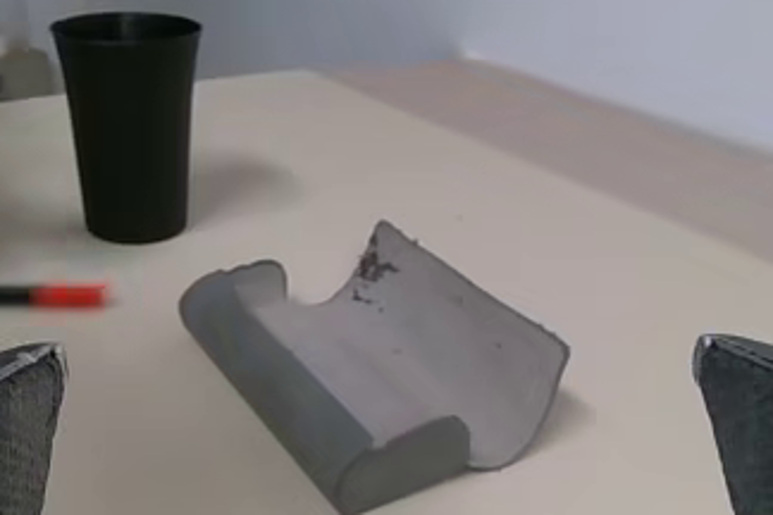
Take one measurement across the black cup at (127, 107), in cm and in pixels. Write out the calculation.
Actual size: about 12.9 cm
Edges: (127, 13), (127, 242)
Apparent size = 242 - 13 = 229 px
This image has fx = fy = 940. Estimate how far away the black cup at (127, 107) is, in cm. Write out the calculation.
Depth = focal length * actual size / apparent size = 940 * 12.9 / 229 = 53.0 cm
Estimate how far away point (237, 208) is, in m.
0.583
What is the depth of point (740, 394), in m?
0.092
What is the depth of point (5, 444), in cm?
8.4
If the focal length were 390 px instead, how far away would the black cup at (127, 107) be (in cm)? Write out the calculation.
Depth = focal length * actual size / apparent size = 390 * 12.9 / 229 = 22.0 cm
